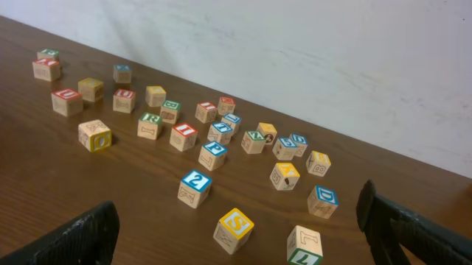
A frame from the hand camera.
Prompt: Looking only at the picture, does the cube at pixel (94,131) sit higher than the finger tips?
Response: yes

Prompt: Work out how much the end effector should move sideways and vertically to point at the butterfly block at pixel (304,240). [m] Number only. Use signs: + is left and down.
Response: [-0.078, +0.149]

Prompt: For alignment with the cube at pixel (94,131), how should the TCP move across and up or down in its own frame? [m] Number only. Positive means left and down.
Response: [+0.188, +0.060]

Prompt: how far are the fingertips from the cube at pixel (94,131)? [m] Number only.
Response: 0.292

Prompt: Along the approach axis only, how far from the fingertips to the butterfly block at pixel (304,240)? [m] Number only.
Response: 0.120

